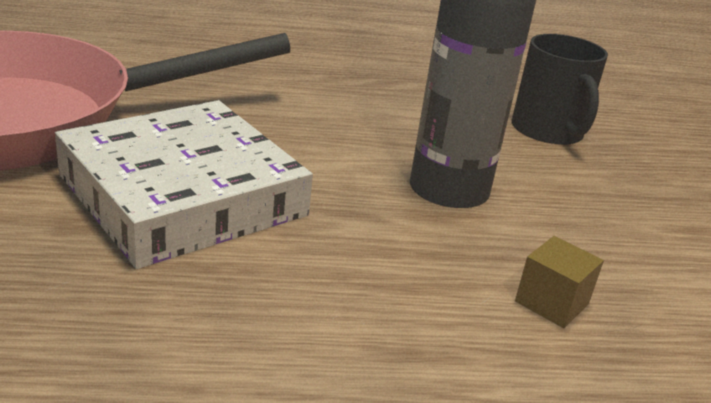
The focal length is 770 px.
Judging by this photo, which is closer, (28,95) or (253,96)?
(28,95)

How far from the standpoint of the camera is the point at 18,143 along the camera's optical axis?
2.080 feet

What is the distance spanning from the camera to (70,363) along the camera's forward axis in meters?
0.48

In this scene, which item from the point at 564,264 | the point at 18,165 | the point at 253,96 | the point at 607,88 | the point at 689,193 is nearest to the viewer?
the point at 564,264

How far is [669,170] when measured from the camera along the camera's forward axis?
80.2cm

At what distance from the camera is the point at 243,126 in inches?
26.98

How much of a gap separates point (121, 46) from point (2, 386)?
1.816ft

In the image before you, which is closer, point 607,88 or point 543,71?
point 543,71

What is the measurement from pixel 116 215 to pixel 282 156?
5.81 inches

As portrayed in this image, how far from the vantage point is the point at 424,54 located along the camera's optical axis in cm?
101.4

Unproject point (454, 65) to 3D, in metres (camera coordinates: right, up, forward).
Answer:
(0.080, 0.110, 0.626)

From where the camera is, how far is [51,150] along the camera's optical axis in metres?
0.67

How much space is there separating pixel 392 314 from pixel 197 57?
0.36 metres

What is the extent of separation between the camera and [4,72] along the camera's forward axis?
802 millimetres

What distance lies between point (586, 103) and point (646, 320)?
11.72 inches

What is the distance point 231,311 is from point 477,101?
0.26m

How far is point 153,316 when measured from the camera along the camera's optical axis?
52.2 centimetres

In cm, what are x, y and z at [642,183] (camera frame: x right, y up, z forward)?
(28.7, 1.8, 76.9)

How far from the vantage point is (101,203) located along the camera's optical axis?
1.932 feet

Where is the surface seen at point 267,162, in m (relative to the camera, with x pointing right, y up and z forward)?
(-0.073, 0.032, 0.635)

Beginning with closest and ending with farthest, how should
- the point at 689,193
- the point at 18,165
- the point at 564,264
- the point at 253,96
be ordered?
the point at 564,264, the point at 18,165, the point at 689,193, the point at 253,96

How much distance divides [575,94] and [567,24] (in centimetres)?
44.5
